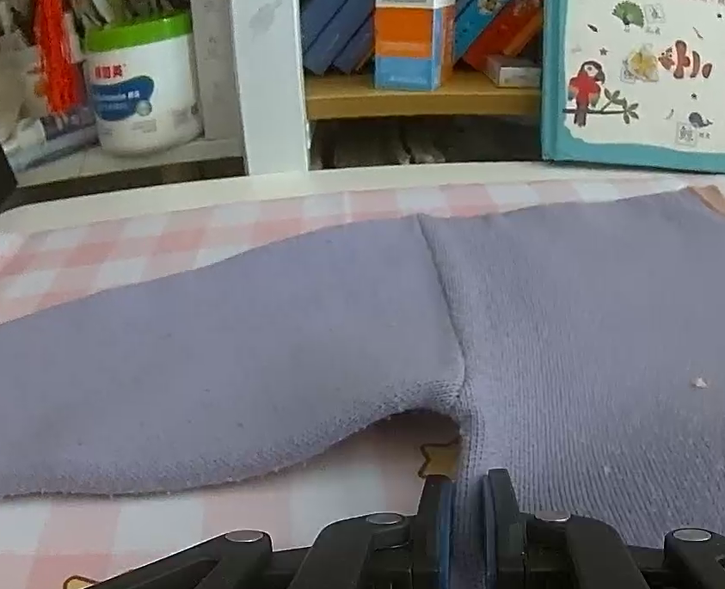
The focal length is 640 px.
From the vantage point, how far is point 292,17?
36.0 centimetres

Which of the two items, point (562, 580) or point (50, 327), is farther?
point (50, 327)

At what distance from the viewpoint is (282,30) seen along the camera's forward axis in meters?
0.363

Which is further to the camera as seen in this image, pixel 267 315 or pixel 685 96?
pixel 685 96

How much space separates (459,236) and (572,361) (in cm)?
7.5

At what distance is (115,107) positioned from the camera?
440mm

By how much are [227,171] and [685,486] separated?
0.401m

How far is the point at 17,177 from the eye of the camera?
0.456m

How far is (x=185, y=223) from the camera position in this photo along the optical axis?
34.9cm

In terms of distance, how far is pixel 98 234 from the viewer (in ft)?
1.145

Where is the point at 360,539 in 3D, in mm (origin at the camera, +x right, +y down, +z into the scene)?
(-1, 35, 89)

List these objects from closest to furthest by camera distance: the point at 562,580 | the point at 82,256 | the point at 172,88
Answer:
the point at 562,580 < the point at 82,256 < the point at 172,88

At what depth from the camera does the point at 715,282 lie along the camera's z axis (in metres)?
0.232

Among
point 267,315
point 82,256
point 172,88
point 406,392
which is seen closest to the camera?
point 406,392

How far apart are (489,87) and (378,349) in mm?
285

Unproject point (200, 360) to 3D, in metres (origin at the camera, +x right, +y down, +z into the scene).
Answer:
(-0.052, 0.020, 0.200)

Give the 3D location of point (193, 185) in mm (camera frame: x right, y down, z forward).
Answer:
(-111, -70, 402)

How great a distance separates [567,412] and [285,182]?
0.264 m

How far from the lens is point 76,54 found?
0.422m

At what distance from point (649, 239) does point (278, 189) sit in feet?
0.709

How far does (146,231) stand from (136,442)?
0.190 meters

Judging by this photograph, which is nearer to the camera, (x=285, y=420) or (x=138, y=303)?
(x=285, y=420)

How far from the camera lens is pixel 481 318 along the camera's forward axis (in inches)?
7.99
